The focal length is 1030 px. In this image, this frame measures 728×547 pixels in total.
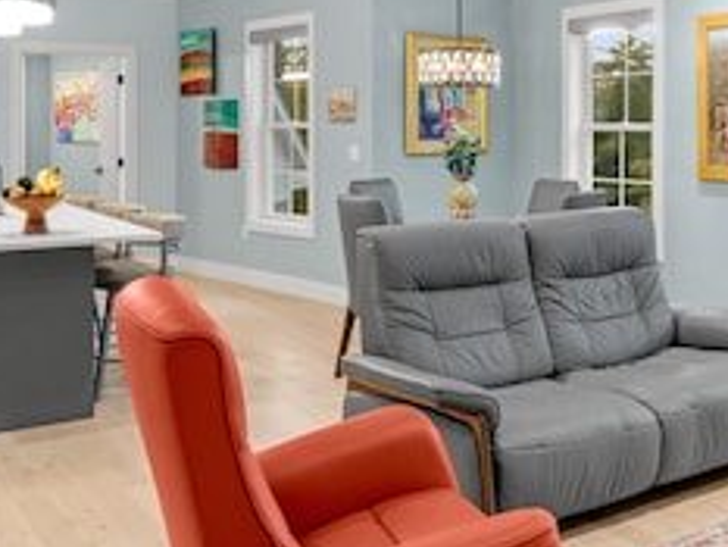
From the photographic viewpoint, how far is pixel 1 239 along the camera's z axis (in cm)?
463

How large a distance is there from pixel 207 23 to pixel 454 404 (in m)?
6.76

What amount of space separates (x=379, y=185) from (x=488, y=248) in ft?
8.03

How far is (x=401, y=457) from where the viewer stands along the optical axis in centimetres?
269

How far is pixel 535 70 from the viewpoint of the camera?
7477mm

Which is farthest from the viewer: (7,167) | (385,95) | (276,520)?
(7,167)

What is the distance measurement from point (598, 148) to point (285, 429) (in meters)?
3.49

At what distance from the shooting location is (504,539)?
2.04m

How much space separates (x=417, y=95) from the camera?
735 cm

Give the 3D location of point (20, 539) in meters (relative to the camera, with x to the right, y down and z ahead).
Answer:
(-1.10, 0.85, 3.66)

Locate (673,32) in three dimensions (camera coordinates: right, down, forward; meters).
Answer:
(1.98, -1.53, 6.23)

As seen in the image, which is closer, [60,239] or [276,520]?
[276,520]

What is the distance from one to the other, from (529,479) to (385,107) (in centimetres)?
447

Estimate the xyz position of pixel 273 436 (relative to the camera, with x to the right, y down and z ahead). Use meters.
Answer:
(-0.37, 0.69, 4.70)

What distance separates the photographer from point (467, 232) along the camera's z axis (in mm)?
3907

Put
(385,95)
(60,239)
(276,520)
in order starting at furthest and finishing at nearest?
(385,95) → (60,239) → (276,520)

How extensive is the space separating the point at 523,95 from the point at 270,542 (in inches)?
242

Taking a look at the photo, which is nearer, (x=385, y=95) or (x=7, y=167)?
(x=385, y=95)

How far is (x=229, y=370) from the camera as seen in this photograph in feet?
6.17

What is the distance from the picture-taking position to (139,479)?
4191 mm

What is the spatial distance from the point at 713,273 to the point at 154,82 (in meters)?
5.57

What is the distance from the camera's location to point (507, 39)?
304 inches
